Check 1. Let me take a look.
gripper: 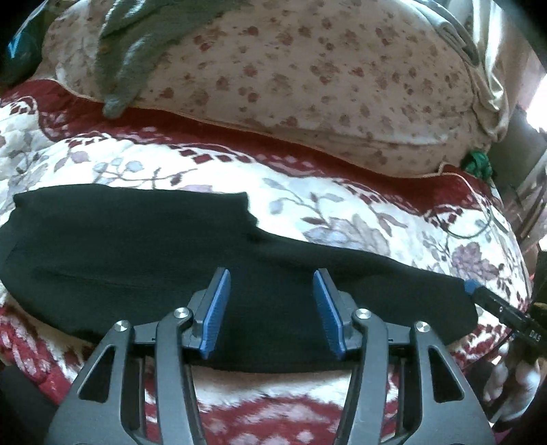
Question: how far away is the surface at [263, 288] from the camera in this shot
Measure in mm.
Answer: 158

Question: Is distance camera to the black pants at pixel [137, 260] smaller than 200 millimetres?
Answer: yep

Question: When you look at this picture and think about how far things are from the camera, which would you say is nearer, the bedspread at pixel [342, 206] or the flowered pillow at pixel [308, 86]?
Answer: bedspread

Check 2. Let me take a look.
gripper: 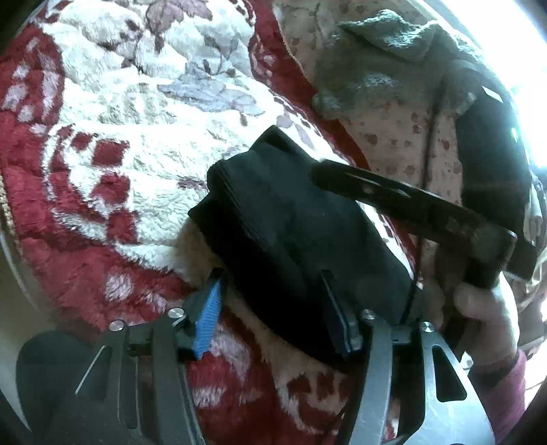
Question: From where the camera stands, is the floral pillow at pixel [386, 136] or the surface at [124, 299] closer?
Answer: surface at [124, 299]

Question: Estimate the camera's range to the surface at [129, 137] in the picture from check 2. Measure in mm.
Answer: 125

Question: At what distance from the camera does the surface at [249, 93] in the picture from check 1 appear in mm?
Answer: 353

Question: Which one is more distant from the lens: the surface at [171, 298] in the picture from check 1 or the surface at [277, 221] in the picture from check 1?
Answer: surface at [277, 221] in the picture from check 1

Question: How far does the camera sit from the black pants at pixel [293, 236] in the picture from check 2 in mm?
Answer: 120

